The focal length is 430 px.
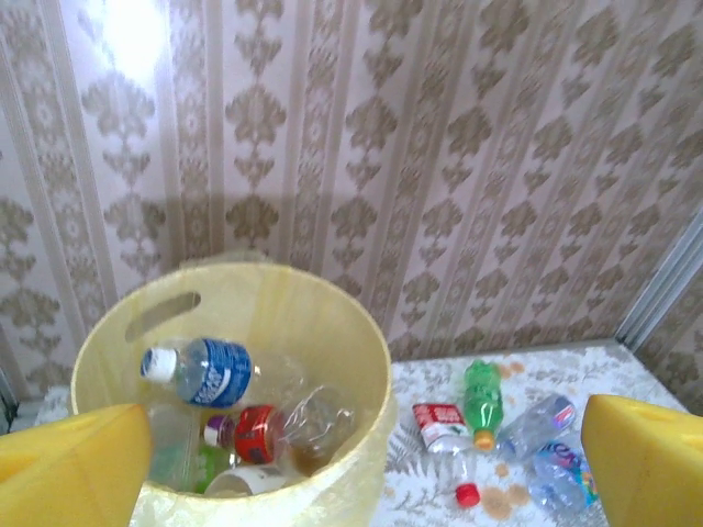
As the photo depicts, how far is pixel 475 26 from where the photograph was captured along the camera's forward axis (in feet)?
1.631

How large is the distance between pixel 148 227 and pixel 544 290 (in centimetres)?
69.7

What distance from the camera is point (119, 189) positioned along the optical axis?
49.9 centimetres

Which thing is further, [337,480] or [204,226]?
[204,226]

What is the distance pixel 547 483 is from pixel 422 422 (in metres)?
0.194

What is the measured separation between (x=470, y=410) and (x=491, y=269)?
241mm

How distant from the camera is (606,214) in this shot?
0.746 m

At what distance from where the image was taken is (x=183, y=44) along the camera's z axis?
0.430 metres

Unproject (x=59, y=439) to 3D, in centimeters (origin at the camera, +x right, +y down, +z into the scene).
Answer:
(-5.2, 3.1, 7.4)

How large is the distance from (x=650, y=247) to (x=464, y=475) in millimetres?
584

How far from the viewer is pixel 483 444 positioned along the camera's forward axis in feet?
2.108

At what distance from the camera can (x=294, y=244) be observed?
610mm

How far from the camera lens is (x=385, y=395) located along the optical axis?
0.358 meters

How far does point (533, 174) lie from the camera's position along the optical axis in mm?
650

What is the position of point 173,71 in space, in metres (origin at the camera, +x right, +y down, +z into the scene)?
(-0.190, -0.201, 0.442)

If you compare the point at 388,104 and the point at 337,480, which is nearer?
the point at 337,480

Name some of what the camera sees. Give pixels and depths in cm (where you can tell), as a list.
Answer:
- crumpled clear bottle [319, 415]
- blue-labelled bottle [209, 374]: 40.4 cm
- red-labelled bottle [257, 430]: 39.9 cm

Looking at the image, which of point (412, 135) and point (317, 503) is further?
point (412, 135)
